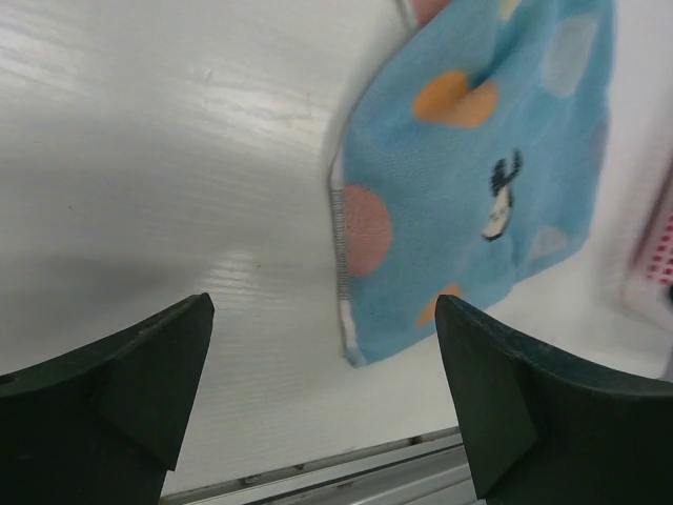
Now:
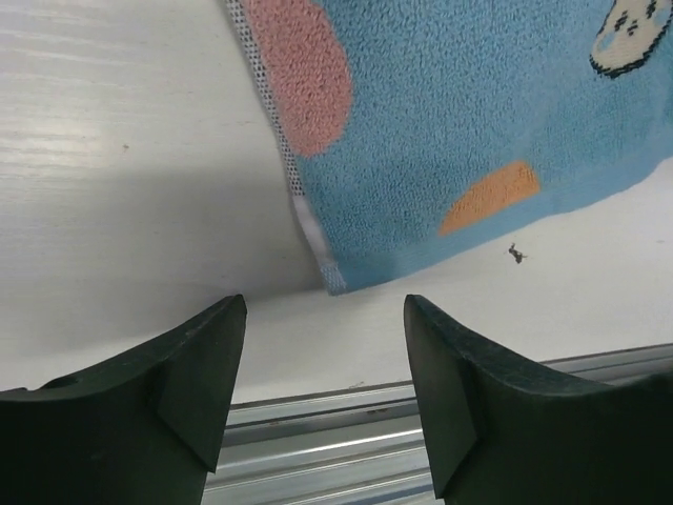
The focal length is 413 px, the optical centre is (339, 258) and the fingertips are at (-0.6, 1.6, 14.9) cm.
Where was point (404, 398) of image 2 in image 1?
[366, 470]
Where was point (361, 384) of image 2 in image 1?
[351, 449]
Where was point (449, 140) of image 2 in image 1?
[428, 269]
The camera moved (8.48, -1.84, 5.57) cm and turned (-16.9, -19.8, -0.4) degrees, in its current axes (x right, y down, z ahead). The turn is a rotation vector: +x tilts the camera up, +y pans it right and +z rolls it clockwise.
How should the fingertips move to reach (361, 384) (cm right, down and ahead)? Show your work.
Match in image 1: (351, 449)
Lens distortion: small
Without the rotation = (351, 449) rotated by (16.9, 19.8, 0.4) degrees = (494, 323)
Shift in x = 494 − 361 = 133 px
Pixels from centre = 494 − 339 = 155 px
Depth = (focal length × move right − pixels from centre × move ahead) / shift = (413 × 8.48 − 155 × 5.57) / 133 = (3502.24 − 863.35) / 133 = 2638.89 / 133 = 19.8 cm
Right of the camera = (x − centre x) × depth / focal length = (361 − 339) × 19.8 / 413 = 1.1 cm
Down from the camera = (y − centre y) × depth / focal length = (384 − 258) × 19.8 / 413 = 6.0 cm
Offset = (right, down, depth) − fingertips = (1.1, 6.0, 19.8) − (-0.6, 1.6, 14.9) = (1.7, 4.4, 4.9) cm
If I closed now, would that point be between the fingertips? no
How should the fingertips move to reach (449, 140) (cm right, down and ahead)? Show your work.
Match in image 1: (428, 269)
Lens distortion: small
Without the rotation = (428, 269) rotated by (16.9, 19.8, 0.4) degrees = (606, 136)
Shift in x = 606 − 449 = 157 px
Pixels from centre = 606 − 339 = 267 px
Depth = (focal length × move right − pixels from centre × move ahead) / shift = (413 × 8.48 − 267 × 5.57) / 157 = (3502.24 − 1487.19) / 157 = 2015.05 / 157 = 12.8 cm
Right of the camera = (x − centre x) × depth / focal length = (449 − 339) × 12.8 / 413 = 3.4 cm
Down from the camera = (y − centre y) × depth / focal length = (140 − 258) × 12.8 / 413 = -3.7 cm
Offset = (right, down, depth) − fingertips = (3.4, -3.7, 12.8) − (-0.6, 1.6, 14.9) = (4.0, -5.3, -2.1) cm
If I closed now, would that point be between the fingertips? no
